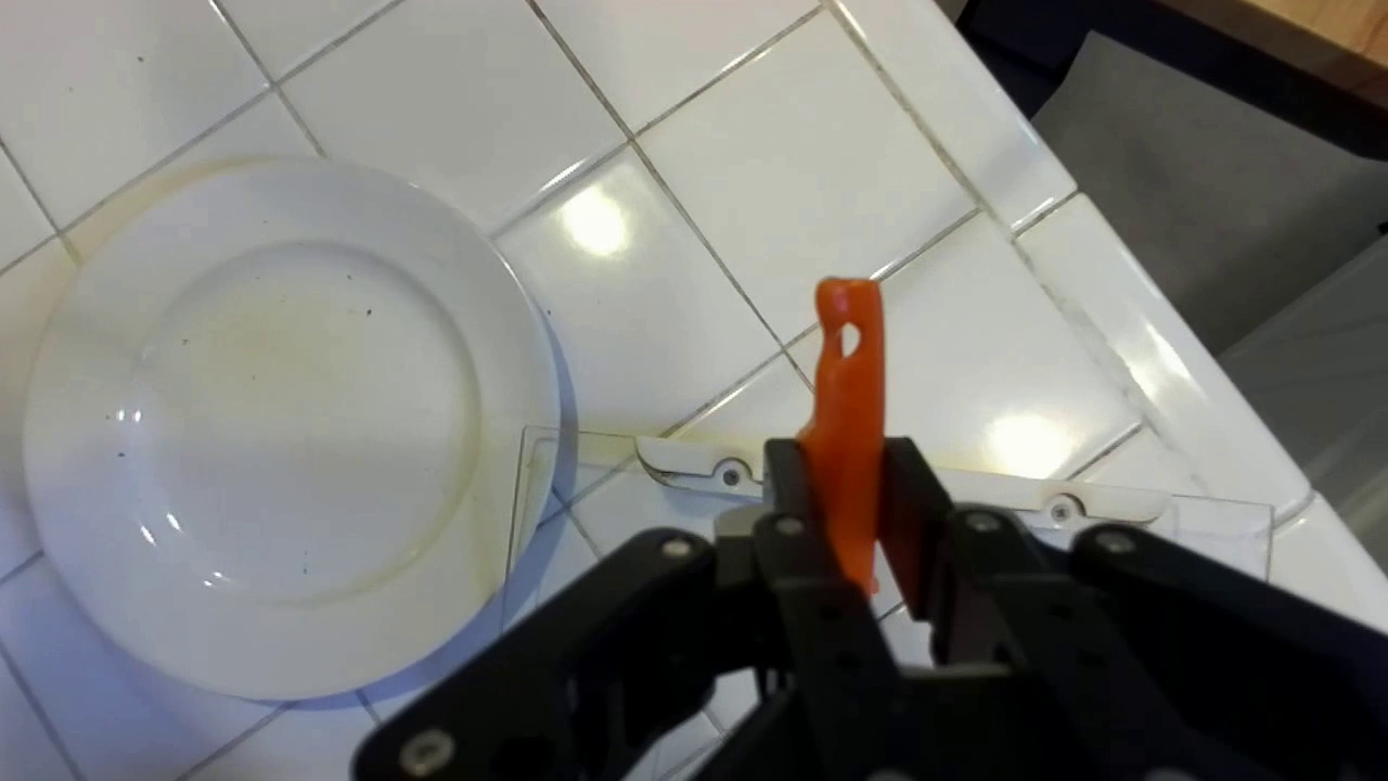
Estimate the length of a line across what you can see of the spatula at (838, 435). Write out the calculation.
True size ≈ 1.7 cm
Edges: (799, 434), (884, 438)
Apparent size = √((884 - 799)² + (438 - 434)²) = 85 px
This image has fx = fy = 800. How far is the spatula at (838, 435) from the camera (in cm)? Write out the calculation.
Depth = focal length × true size / apparent size = 800 × 1.7 / 85 = 16.0 cm
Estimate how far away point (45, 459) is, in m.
0.314
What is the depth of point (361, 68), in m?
0.347
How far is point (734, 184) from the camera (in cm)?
33.9
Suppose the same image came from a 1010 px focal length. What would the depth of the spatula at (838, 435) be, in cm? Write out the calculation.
Depth = focal length × true size / apparent size = 1010 × 1.7 / 85 = 20.2 cm
